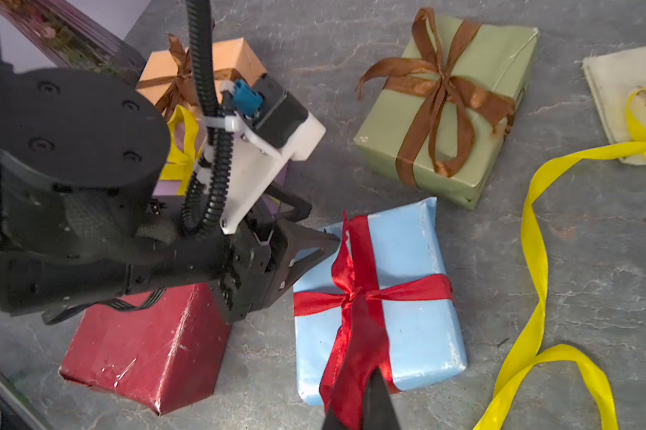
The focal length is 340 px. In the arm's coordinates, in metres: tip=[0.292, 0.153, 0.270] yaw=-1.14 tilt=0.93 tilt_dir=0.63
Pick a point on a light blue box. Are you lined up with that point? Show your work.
Light blue box: at (415, 336)
Spot straight below the gripper: (419, 374)
Error right in the picture ≈ -0.001 m
Error up in the picture ≈ 0.025 m
Picture right, in the arm's axes = (cos(yaw), sin(yaw)) = (cos(-1.14), sin(-1.14)) = (0.418, -0.909)
Picture up, in the arm's axes = (-sin(yaw), cos(yaw)) = (0.909, 0.418)
Move = error right × picture right + error up × picture up = -0.001 × (0.418, -0.909) + 0.025 × (0.909, 0.418) = (0.022, 0.011) m
Goal = tip + move = (0.292, 0.153) + (0.022, 0.011) = (0.314, 0.164) m
Length of the move = √(0.022² + 0.011²) = 0.025 m
Lined up (within 0.02 m)? 0.025 ≥ 0.02, so no
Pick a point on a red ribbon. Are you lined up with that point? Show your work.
Red ribbon: at (360, 288)
Spot straight below the gripper: (419, 374)
Error right in the picture ≈ -0.043 m
Error up in the picture ≈ 0.059 m
Picture right, in the arm's axes = (cos(yaw), sin(yaw)) = (cos(-1.14), sin(-1.14)) = (0.418, -0.909)
Picture up, in the arm's axes = (-sin(yaw), cos(yaw)) = (0.909, 0.418)
Move = error right × picture right + error up × picture up = -0.043 × (0.418, -0.909) + 0.059 × (0.909, 0.418) = (0.036, 0.064) m
Goal = tip + move = (0.292, 0.153) + (0.036, 0.064) = (0.328, 0.217) m
Length of the move = √(0.036² + 0.064²) = 0.073 m
Lined up (within 0.02 m)? 0.073 ≥ 0.02, so no
